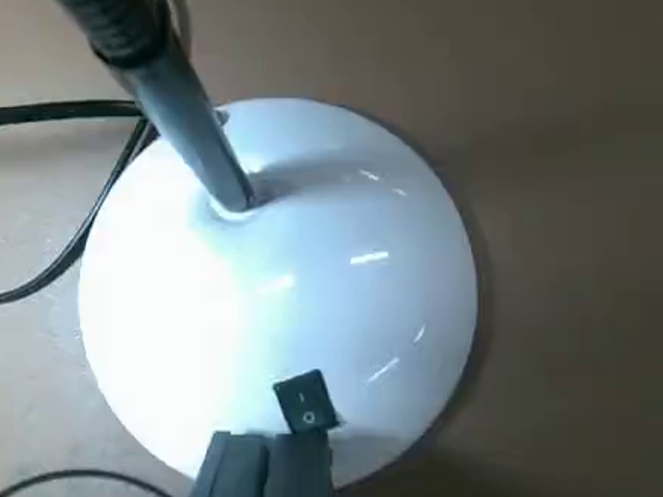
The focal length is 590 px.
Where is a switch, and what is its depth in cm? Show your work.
Pixel: (304, 404)
Edges: (283, 413), (328, 397)
Span in the image = √((328 − 283)² + (413 − 397)²) = 48 px
True span ≈ 1.5 cm
Depth = focal length × true span / span in the image = 590 × 1.5 / 48 = 18.4 cm
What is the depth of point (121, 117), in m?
0.22
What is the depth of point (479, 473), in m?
0.20
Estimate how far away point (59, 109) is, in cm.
19.1
